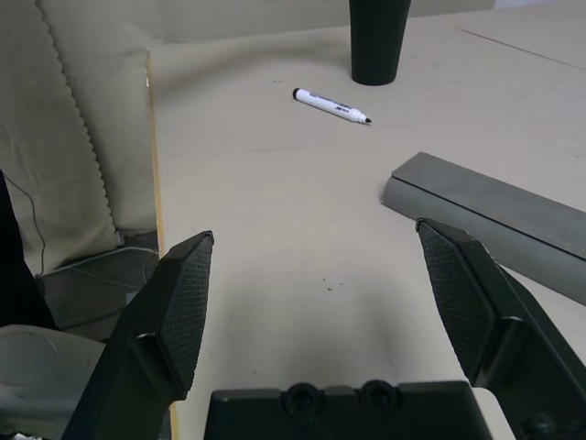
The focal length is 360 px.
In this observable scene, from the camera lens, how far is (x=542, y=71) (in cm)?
48.4

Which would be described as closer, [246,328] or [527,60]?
[246,328]

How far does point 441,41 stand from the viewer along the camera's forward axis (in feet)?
1.878

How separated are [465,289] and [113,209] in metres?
1.158

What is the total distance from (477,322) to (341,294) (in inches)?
5.22

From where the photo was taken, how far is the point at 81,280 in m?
1.061

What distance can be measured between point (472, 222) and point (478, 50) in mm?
440

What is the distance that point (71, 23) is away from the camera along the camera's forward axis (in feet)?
2.617

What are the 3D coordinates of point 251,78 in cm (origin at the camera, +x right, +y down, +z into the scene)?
(-4.7, -18.3, 47.1)

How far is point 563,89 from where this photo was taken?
0.440m

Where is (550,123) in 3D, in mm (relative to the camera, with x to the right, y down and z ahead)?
(275, -100, 375)

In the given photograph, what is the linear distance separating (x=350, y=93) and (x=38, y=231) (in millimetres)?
977

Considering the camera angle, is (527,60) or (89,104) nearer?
(527,60)

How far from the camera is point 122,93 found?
92.2cm

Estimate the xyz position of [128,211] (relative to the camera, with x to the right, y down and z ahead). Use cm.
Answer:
(-49.4, -2.4, 112.1)

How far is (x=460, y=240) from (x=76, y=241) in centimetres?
117.8

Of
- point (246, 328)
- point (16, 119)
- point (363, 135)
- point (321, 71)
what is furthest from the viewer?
point (16, 119)

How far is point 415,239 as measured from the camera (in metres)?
0.250

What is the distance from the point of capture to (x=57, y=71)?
826 millimetres

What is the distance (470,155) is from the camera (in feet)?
1.073

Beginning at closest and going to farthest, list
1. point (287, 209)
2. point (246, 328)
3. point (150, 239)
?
point (246, 328)
point (287, 209)
point (150, 239)

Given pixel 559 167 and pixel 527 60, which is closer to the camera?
pixel 559 167

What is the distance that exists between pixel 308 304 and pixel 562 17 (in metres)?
0.801
